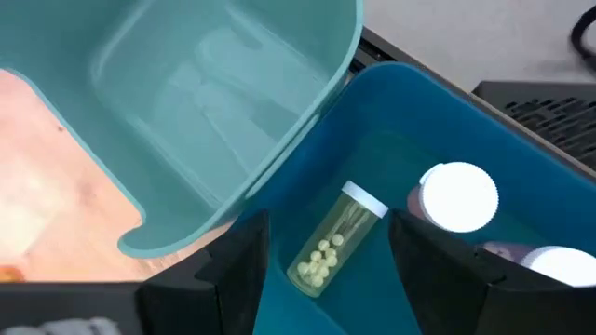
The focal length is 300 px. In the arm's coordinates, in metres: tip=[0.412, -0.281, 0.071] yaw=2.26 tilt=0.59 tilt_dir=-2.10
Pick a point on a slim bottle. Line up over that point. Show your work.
Slim bottle: pixel (357, 210)
Spot straight below the gripper: (341, 222)
Error right in the image: about 0.008 m
Error up in the image: about 0.005 m
Image right, in the arm's axes = (cos(yaw), sin(yaw)) = (cos(2.26), sin(2.26)) = (-0.636, 0.772)
Image up, in the arm's axes = (-sin(yaw), cos(yaw)) = (-0.772, -0.636)
Move = error right * image right + error up * image up = 0.008 * (-0.636, 0.772) + 0.005 * (-0.772, -0.636) = (-0.009, 0.003) m
Goal = tip + move = (0.412, -0.281) + (-0.009, 0.003) = (0.403, -0.278) m
Length of the move = sqrt((-0.009)^2 + 0.003^2) = 0.009 m
Lined up already (within 0.02 m)? 0.009 < 0.02, so yes
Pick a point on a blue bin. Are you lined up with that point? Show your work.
Blue bin: pixel (398, 126)
Spot straight below the gripper: (341, 222)
Error right in the image: about 0.032 m
Error up in the image: about 0.054 m
Image right, in the arm's axes = (cos(yaw), sin(yaw)) = (cos(2.26), sin(2.26)) = (-0.636, 0.772)
Image up, in the arm's axes = (-sin(yaw), cos(yaw)) = (-0.772, -0.636)
Move = error right * image right + error up * image up = 0.032 * (-0.636, 0.772) + 0.054 * (-0.772, -0.636) = (-0.062, -0.010) m
Goal = tip + move = (0.412, -0.281) + (-0.062, -0.010) = (0.350, -0.291) m
Length of the move = sqrt((-0.062)^2 + (-0.010)^2) = 0.063 m
Lined up (within 0.02 m)? 0.063 >= 0.02, so no
